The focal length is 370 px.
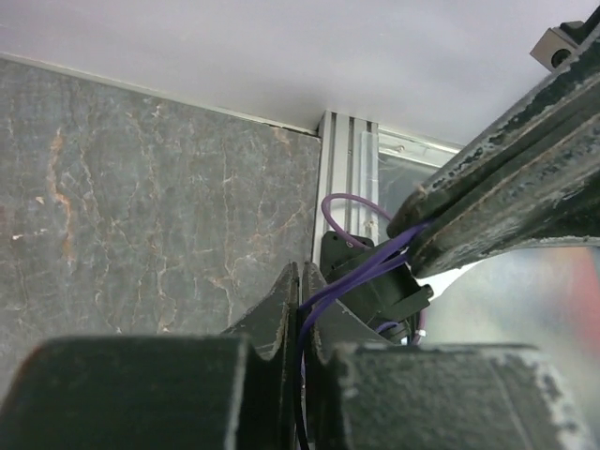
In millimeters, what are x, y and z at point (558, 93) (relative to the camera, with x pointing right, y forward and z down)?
(42, 60, -22)

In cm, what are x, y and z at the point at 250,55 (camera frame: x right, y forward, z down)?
(-7.3, 48.7, -22.7)

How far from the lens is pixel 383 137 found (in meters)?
0.59

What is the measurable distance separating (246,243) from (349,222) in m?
0.14

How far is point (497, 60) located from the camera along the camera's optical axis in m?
0.47

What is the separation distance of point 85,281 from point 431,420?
433 millimetres

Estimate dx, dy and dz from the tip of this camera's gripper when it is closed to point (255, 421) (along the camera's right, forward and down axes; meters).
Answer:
(-0.004, -0.106, 0.004)

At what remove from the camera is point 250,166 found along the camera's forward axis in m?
0.50

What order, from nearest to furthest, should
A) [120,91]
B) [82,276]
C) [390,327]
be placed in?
[390,327] → [82,276] → [120,91]

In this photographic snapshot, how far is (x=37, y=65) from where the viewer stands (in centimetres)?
47.8

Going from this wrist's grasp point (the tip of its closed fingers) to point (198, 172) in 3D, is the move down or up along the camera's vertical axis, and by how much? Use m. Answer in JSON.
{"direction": "up", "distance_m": 0.089}

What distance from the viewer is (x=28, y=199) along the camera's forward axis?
0.41m

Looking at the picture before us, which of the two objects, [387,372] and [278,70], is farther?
[278,70]

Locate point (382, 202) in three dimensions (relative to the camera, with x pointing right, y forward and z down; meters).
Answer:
(0.110, 0.532, -0.035)

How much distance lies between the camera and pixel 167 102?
0.51 m

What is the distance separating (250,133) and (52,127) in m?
0.24

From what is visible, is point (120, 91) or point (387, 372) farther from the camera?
point (120, 91)

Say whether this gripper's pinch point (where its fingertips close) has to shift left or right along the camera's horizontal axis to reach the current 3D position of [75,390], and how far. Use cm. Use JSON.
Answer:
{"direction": "left", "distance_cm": 1.7}

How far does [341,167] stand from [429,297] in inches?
10.78

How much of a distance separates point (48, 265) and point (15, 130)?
181mm

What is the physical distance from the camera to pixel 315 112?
576 millimetres

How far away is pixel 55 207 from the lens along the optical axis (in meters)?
0.41

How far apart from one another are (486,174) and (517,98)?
0.55 metres

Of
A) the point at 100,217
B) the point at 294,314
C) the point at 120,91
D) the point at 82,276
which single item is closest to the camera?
the point at 294,314

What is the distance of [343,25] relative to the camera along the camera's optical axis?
44.7 cm

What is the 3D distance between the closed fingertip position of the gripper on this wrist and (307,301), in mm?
47

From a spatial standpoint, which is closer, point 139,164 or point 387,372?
point 387,372
